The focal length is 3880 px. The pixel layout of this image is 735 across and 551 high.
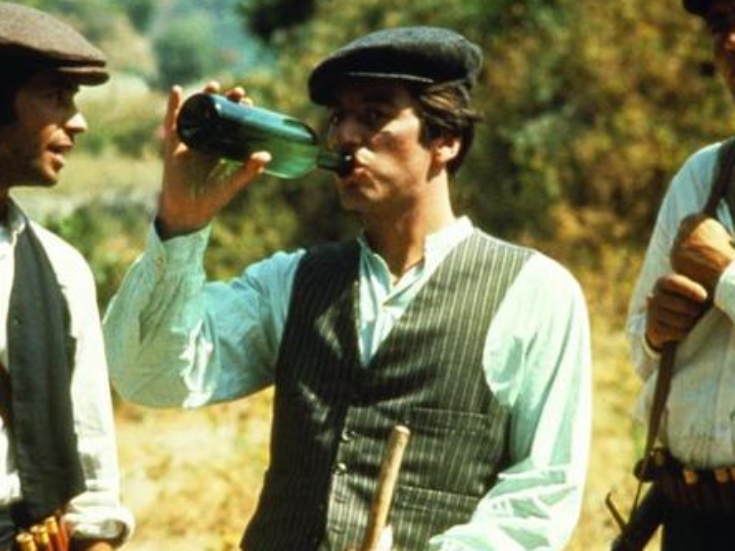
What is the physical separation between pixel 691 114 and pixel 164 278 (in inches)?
718

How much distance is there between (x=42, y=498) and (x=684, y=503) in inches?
69.6

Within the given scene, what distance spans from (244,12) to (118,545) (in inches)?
1506

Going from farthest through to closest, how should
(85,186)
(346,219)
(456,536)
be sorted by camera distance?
(85,186) → (346,219) → (456,536)

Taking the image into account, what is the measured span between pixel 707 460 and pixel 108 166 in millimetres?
34381

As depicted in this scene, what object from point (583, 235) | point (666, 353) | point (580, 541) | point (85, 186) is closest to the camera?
point (666, 353)

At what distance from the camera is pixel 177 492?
17.1m

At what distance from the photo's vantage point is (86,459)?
7172 mm

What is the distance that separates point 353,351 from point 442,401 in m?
0.25

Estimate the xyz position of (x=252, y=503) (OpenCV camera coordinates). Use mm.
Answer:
(-491, 975, 16556)

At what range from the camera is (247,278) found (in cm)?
767

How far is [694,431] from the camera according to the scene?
314 inches

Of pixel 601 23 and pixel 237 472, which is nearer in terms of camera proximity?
pixel 237 472

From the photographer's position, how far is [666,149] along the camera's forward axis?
83.2 feet

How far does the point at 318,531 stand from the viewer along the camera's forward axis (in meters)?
6.98

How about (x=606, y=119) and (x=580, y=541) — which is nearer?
(x=580, y=541)

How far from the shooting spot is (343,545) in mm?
6934

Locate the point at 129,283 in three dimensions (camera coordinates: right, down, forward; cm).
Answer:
(-44, 2, 720)

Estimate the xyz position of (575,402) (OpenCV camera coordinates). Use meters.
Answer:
(0.38, 0.23, 7.04)

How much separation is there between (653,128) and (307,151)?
18214 mm

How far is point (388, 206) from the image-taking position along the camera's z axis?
732cm

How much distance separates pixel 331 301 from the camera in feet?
24.0

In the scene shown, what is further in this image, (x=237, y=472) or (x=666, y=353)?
(x=237, y=472)
